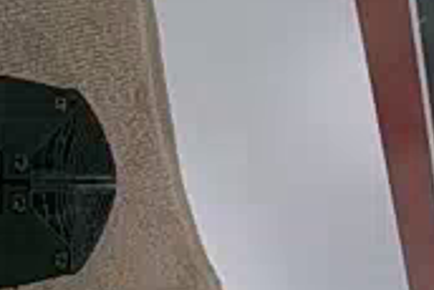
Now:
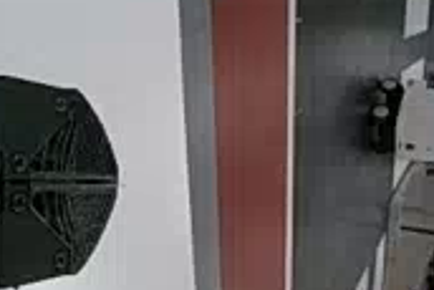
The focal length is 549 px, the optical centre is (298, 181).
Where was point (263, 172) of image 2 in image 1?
[396, 91]
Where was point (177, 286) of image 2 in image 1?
[356, 110]
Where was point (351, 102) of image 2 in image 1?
out of view
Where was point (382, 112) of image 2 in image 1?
out of view
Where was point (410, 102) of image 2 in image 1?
out of view
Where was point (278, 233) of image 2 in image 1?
[422, 154]
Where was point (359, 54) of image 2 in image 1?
out of view
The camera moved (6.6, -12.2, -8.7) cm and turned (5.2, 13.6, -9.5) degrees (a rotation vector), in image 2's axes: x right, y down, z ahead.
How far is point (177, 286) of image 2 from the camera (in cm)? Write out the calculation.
In image 1: (356, 110)
Lens distortion: small
Corrected for the turn = (356, 110) rotated by (-5.2, -13.6, 9.5) degrees = (232, 160)
Parallax in y = 160 − 286 = -126 px
Pixels from centre = 160 − 181 = -21 px
Depth = (focal length × move down − pixels from centre × move ahead) / parallax = (549 × (-12.2) − (-21) × (-8.7)) / (-126) = (-6697.8 − 182.7) / (-126) = -6880.5 / (-126) = 54.6 cm
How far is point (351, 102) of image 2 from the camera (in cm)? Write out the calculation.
In image 1: out of view, so can't triangulate
Estimated depth ≈ 450.6 cm
